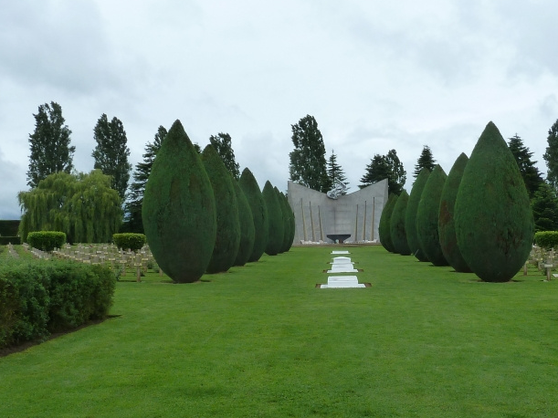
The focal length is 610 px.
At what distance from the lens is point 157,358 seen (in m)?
6.79

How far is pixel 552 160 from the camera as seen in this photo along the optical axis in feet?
160

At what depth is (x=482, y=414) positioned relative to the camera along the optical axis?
4.40 m

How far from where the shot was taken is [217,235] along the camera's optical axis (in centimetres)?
1928

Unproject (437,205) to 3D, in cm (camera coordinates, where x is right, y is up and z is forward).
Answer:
(581, 12, 2201)

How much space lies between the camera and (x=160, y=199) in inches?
637

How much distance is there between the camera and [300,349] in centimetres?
702

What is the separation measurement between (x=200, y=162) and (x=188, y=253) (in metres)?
2.44

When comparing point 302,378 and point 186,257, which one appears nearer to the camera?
point 302,378

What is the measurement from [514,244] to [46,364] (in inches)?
477

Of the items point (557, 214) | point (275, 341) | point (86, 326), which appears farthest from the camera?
point (557, 214)

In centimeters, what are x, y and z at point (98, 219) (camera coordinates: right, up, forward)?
(-1112, -70, 3935)

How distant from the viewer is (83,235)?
128 feet

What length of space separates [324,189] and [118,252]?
38.8 meters

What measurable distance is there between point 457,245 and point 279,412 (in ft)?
48.0

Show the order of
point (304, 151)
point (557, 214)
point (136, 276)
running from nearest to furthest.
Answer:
point (136, 276), point (557, 214), point (304, 151)

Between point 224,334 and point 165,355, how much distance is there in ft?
4.45

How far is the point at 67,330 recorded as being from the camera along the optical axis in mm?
8907

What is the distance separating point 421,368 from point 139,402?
2686mm

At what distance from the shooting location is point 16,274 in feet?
25.1

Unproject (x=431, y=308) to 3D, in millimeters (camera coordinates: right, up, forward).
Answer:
(2635, -1730, 10336)

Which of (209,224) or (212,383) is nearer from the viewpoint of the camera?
(212,383)

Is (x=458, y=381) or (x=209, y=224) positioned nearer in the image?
(x=458, y=381)
